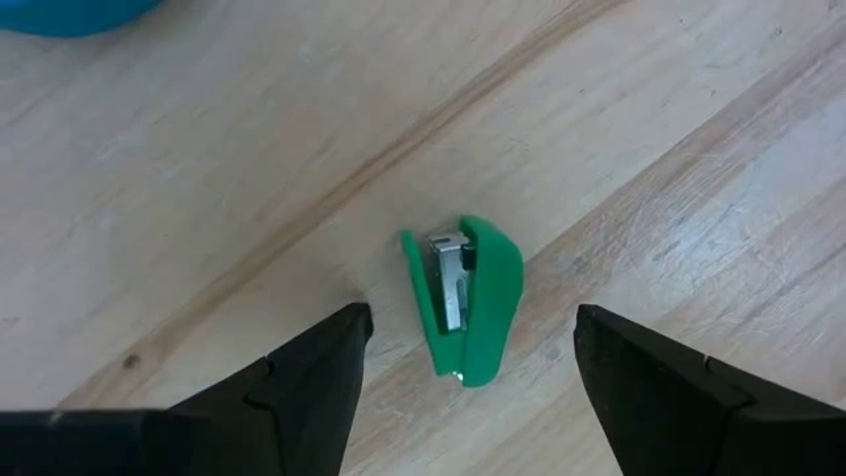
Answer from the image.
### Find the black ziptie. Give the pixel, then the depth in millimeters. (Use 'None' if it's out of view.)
None

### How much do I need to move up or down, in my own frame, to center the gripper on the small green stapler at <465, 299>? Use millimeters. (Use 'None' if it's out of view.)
Offset is 11mm up.

